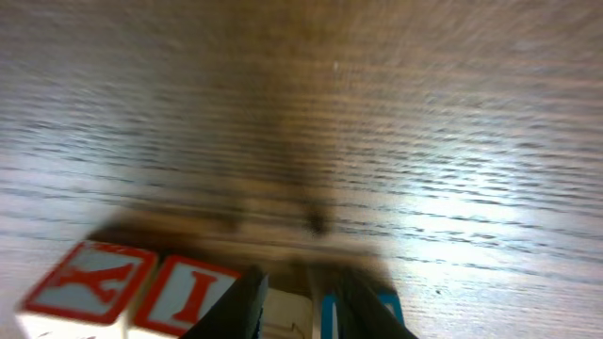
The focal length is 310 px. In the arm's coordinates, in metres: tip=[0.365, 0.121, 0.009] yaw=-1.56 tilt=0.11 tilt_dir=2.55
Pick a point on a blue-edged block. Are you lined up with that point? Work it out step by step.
Blue-edged block: at (330, 321)
Spot straight below the gripper: (301, 243)
Offset right in the picture ≈ 0.011 m
Offset up in the picture ≈ -0.025 m
Picture right, in the arm's axes = (cos(yaw), sin(yaw)) = (cos(-1.56), sin(-1.56)) = (0.011, -1.000)
Picture up, in the arm's axes = (-sin(yaw), cos(yaw)) = (1.000, 0.011)
Move = offset right * picture right + offset up * picture up = 0.011 * (0.011, -1.000) + (-0.025) * (1.000, 0.011) = (-0.025, -0.011) m
Target = tip + move = (0.365, 0.121) + (-0.025, -0.011) = (0.340, 0.110) m
Length of the move = sqrt((-0.025)^2 + (-0.011)^2) = 0.027 m
Lined up (within 0.02 m)? 0.027 >= 0.02, so no
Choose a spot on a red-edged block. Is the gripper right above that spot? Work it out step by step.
Red-edged block: at (191, 283)
Spot straight below the gripper: (301, 243)
Offset right in the picture ≈ -0.038 m
Offset up in the picture ≈ -0.011 m
Picture right, in the arm's axes = (cos(yaw), sin(yaw)) = (cos(-1.56), sin(-1.56)) = (0.011, -1.000)
Picture up, in the arm's axes = (-sin(yaw), cos(yaw)) = (1.000, 0.011)
Move = offset right * picture right + offset up * picture up = -0.038 * (0.011, -1.000) + (-0.011) * (1.000, 0.011) = (-0.011, 0.038) m
Target = tip + move = (0.365, 0.121) + (-0.011, 0.038) = (0.354, 0.159) m
Length of the move = sqrt((-0.011)^2 + 0.038^2) = 0.040 m
Lined up (within 0.02 m)? 0.040 >= 0.02, so no
